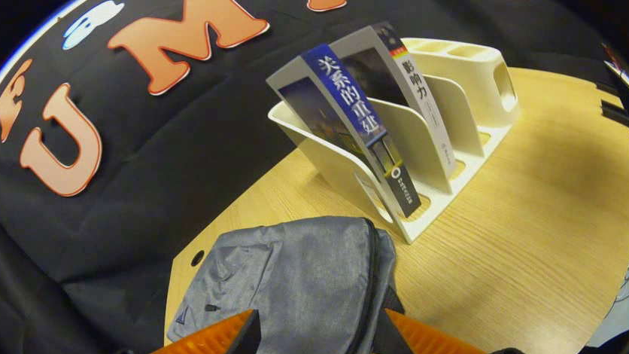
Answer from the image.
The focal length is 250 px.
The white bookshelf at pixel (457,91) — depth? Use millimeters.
246 mm
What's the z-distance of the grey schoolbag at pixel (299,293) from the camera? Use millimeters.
231 mm
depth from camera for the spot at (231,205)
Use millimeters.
694 mm
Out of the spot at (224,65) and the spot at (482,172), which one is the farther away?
the spot at (224,65)
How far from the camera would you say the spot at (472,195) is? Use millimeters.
257 mm
